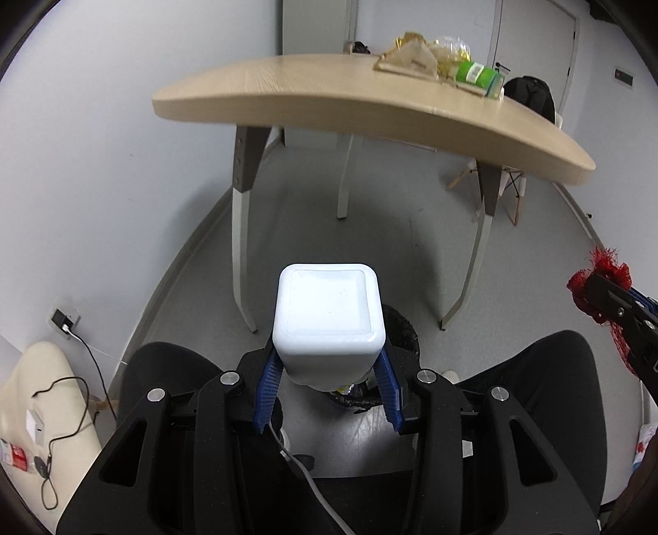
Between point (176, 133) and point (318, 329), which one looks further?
point (176, 133)

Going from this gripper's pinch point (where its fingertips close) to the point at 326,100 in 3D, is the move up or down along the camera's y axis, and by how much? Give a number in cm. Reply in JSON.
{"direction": "up", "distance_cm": 12.9}

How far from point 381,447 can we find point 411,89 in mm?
789

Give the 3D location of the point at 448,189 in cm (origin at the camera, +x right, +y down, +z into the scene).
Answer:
(78.4, -52.1, 143.8)

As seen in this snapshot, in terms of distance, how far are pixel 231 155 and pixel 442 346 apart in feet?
4.277

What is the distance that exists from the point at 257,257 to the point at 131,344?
0.625 meters

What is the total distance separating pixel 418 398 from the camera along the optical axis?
68mm

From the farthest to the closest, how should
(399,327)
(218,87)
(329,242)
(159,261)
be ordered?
(329,242)
(159,261)
(399,327)
(218,87)

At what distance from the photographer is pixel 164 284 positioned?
855mm

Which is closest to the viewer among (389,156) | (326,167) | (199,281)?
(199,281)

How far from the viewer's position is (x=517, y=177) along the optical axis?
41.65 inches

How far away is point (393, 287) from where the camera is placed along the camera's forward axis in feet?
3.104

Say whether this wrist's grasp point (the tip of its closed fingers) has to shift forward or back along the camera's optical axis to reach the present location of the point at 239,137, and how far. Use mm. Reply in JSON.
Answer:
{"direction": "forward", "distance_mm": 265}

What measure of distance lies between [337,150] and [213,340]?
149.9cm

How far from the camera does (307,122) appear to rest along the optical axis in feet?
0.427

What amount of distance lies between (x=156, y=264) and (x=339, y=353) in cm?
97.2

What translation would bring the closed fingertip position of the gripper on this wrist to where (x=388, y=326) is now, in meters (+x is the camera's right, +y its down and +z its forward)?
(0.156, 0.106, 0.480)

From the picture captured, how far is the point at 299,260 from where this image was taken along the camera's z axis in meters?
1.018

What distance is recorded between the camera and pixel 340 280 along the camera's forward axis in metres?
0.096

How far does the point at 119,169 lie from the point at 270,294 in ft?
2.260

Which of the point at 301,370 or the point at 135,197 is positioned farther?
the point at 135,197

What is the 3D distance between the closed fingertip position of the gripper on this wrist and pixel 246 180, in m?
0.405

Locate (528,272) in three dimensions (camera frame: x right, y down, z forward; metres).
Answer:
(1.071, 0.011, 1.024)

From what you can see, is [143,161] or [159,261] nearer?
[143,161]

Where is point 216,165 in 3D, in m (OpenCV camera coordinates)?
(-0.521, -0.499, 1.054)

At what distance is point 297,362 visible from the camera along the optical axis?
88 mm

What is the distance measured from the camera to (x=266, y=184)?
1367 millimetres
